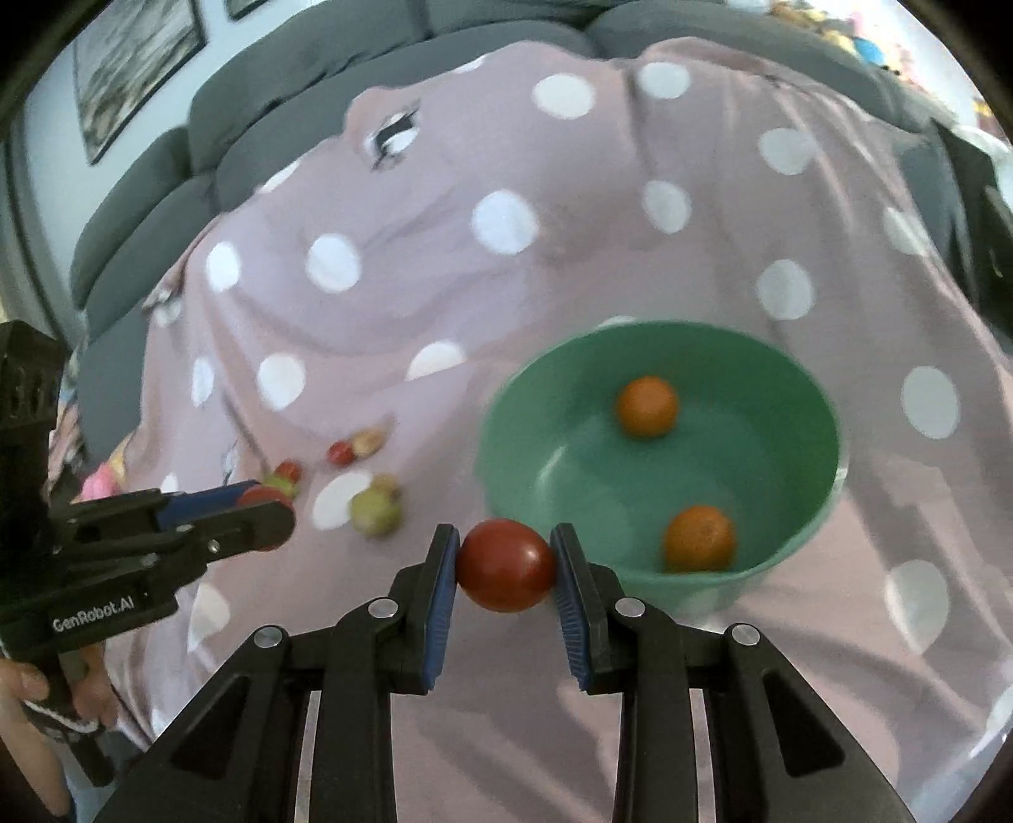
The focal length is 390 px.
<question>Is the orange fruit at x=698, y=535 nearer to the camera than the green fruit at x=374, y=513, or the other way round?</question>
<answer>orange fruit</answer>
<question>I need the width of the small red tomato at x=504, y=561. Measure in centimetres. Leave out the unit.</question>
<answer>2.9</answer>
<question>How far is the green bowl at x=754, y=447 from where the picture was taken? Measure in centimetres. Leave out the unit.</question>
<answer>23.0</answer>
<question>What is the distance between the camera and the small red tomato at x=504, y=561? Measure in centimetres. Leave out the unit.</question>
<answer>10.5</answer>
